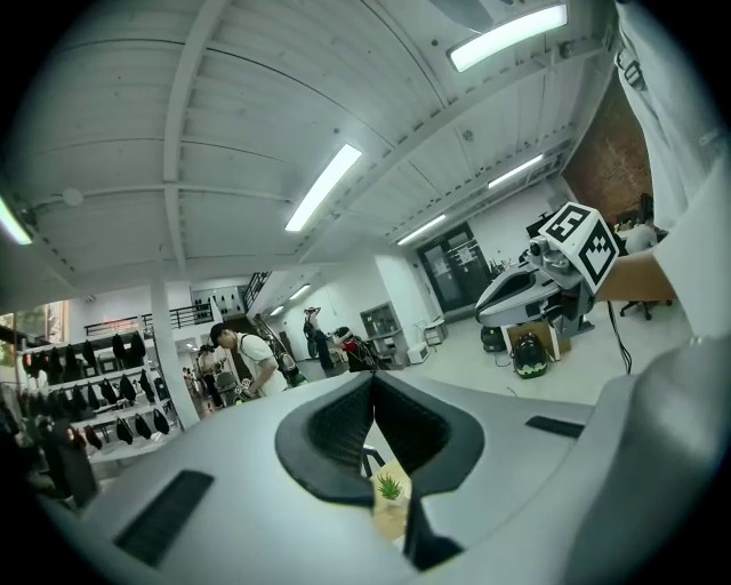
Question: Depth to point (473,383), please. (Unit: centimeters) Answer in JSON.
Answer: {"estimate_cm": 175.5}

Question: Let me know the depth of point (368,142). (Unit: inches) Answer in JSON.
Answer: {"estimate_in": 58.9}

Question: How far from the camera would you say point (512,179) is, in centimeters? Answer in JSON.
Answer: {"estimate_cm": 292.1}

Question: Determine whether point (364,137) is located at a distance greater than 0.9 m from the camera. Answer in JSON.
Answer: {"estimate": true}

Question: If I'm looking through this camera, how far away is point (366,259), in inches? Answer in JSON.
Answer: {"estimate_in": 150.8}

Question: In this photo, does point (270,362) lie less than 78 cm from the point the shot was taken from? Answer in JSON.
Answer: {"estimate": false}

